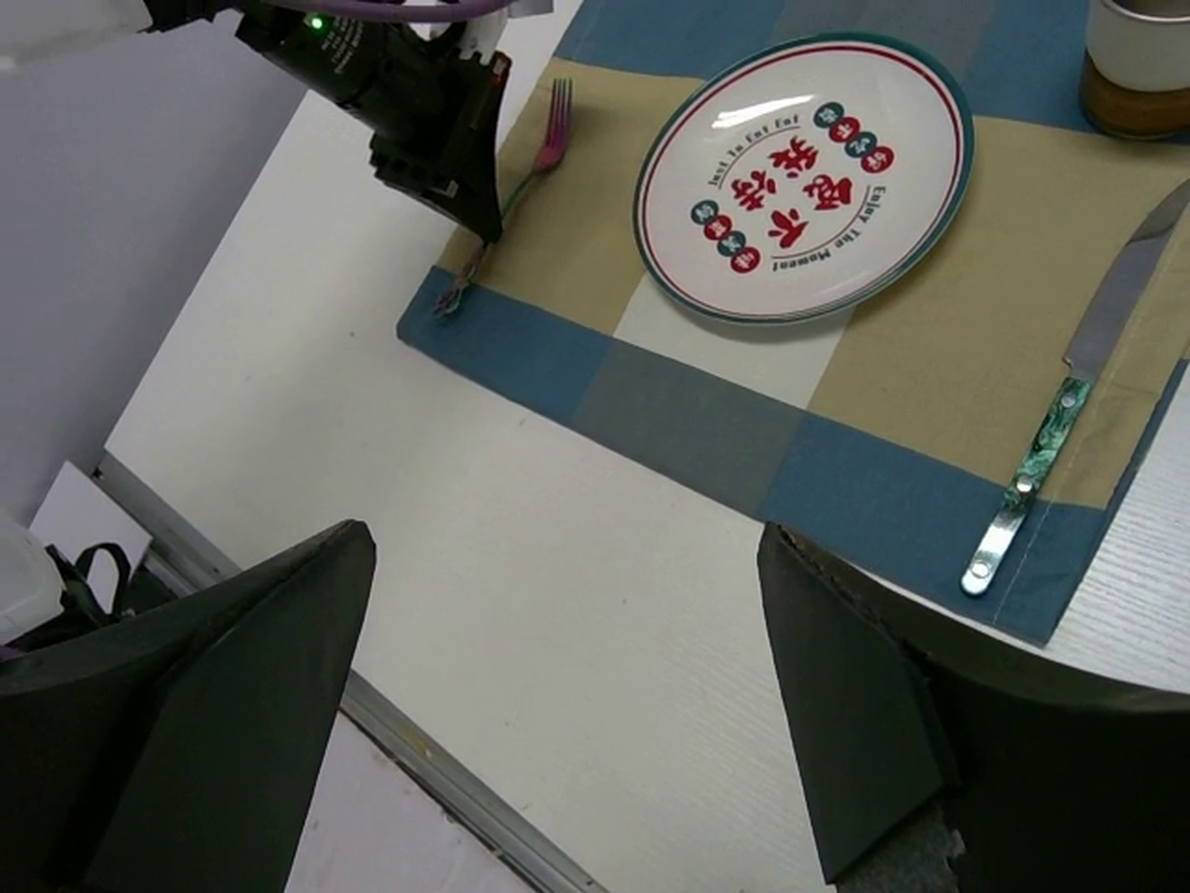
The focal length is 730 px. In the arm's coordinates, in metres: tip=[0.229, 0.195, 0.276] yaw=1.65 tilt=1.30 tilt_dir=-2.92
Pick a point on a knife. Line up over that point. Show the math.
Knife: pixel (1070, 400)
Spot straight below the gripper: (814, 661)
Error right in the image ~ 0.134 m
Error up in the image ~ 0.115 m
Image right, in the arm's axes = (cos(yaw), sin(yaw)) = (cos(1.65), sin(1.65)) = (-0.079, 0.997)
Image up, in the arm's axes = (-sin(yaw), cos(yaw)) = (-0.997, -0.079)
Move = error right * image right + error up * image up = 0.134 * (-0.079, 0.997) + 0.115 * (-0.997, -0.079) = (-0.125, 0.125) m
New position = tip + move = (0.229, 0.195) + (-0.125, 0.125) = (0.104, 0.320) m
Distance to move = sqrt((-0.125)**2 + 0.125**2) = 0.177 m
Lined up before moving (within 0.02 m)? 0.177 >= 0.02, so no
